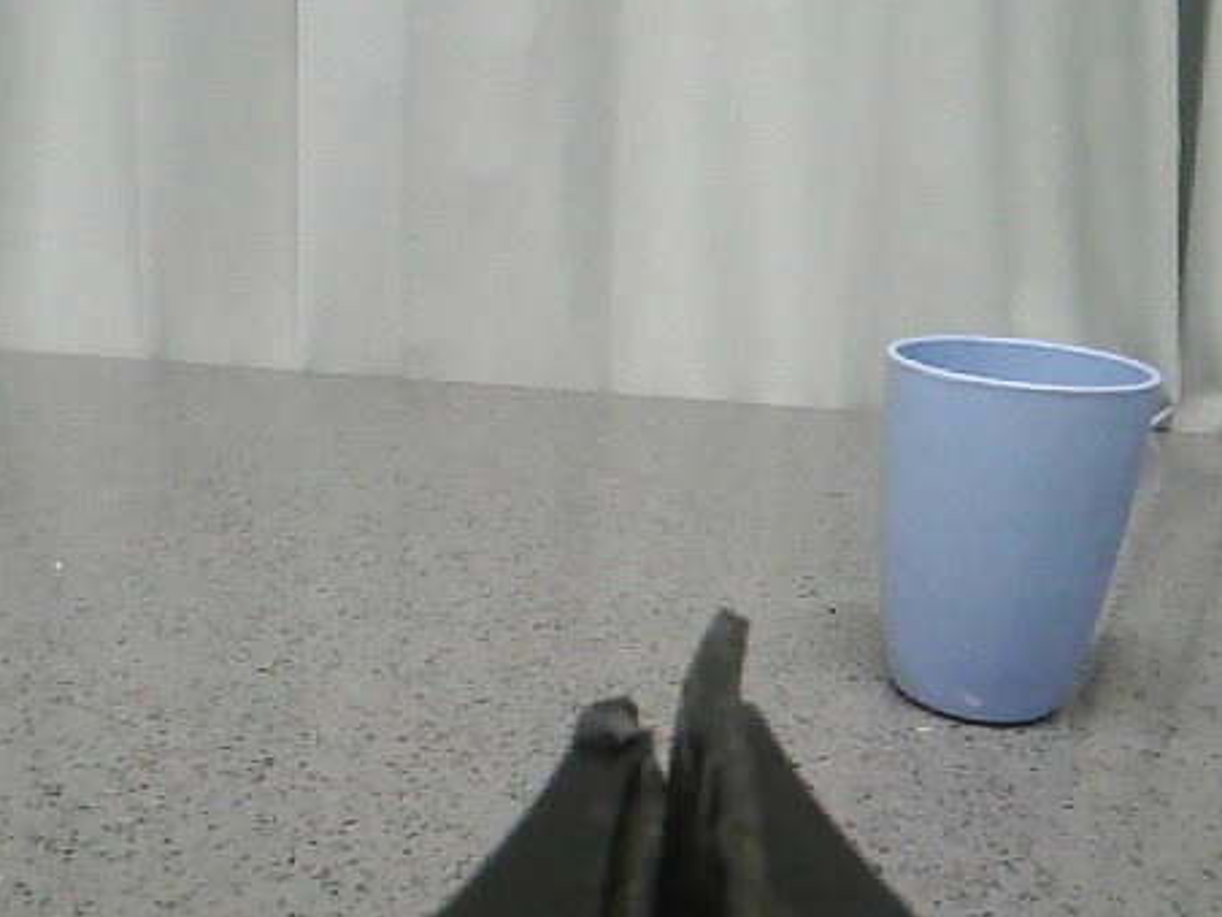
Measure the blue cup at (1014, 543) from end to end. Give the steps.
True size ≈ 12.1 cm
Edges: (1005, 723), (1025, 342)
Apparent size = √((1025 − 1005)² + (723 − 342)²) = 382 px
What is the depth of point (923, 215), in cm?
76.7
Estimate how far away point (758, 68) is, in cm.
74.8
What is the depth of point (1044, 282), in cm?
78.4
